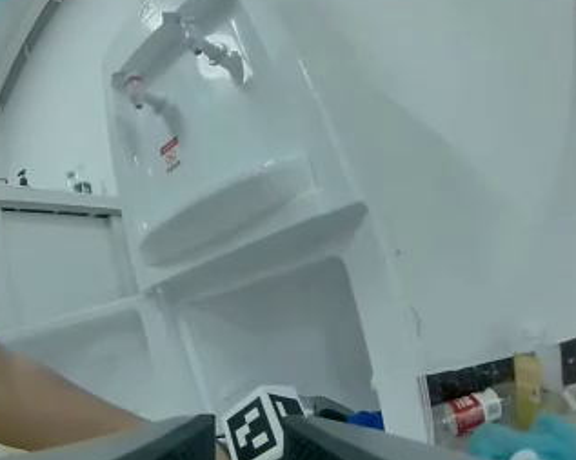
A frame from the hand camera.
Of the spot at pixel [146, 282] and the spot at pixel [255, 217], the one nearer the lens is the spot at pixel [255, 217].
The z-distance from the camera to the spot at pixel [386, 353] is 236 mm.
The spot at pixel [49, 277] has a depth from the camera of 580 mm.
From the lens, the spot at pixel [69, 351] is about 308 mm away.
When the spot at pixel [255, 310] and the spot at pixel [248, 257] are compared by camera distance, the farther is the spot at pixel [255, 310].
